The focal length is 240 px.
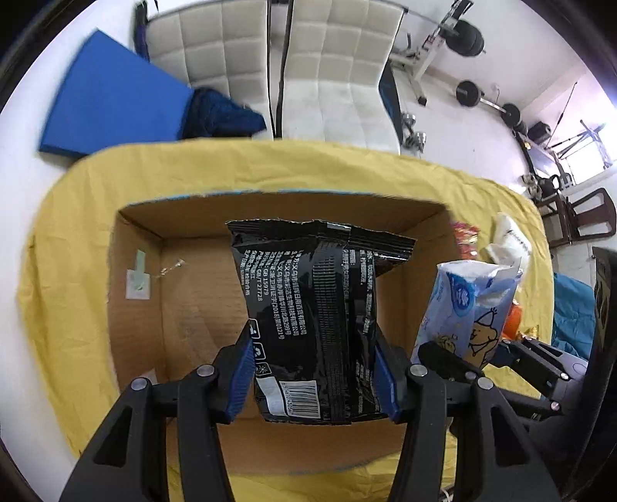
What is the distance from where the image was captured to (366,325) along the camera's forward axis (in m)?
0.095

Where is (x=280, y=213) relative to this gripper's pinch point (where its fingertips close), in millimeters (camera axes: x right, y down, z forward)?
(-29, -81, 94)

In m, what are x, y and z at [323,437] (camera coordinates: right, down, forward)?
(0.014, 0.196, 0.211)

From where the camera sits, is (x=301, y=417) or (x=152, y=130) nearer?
(x=301, y=417)

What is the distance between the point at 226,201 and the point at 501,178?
2138mm

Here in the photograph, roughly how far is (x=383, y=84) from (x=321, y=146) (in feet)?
4.206

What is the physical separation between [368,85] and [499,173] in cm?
148.0

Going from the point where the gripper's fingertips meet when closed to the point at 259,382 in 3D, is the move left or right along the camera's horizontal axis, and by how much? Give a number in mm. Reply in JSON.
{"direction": "left", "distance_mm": 24}

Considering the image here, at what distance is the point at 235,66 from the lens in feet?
1.690

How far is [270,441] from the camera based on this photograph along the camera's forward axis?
20.2 centimetres

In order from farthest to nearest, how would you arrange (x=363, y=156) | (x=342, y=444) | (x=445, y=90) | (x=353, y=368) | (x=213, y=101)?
1. (x=445, y=90)
2. (x=213, y=101)
3. (x=363, y=156)
4. (x=342, y=444)
5. (x=353, y=368)

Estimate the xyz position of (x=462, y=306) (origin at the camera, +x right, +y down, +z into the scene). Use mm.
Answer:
(81, 24, 105)

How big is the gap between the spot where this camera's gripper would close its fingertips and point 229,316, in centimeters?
16.6

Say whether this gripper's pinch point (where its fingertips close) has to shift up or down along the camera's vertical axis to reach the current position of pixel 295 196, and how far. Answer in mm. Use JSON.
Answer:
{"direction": "up", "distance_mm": 90}

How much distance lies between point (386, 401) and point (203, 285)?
0.247m

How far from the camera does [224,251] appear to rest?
270 millimetres

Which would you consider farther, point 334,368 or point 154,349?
point 154,349

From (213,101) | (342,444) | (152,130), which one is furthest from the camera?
(213,101)

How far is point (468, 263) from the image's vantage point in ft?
0.372

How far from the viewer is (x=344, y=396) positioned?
0.329 feet

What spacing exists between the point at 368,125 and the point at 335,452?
2.850 ft

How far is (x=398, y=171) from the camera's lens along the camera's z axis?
322 millimetres

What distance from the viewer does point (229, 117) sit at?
575mm

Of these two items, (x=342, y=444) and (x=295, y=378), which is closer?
(x=295, y=378)

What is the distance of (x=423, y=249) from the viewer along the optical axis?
0.833 feet

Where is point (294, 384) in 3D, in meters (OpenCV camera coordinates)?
(-0.007, 0.058, 0.102)

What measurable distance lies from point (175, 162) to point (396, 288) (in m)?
0.356
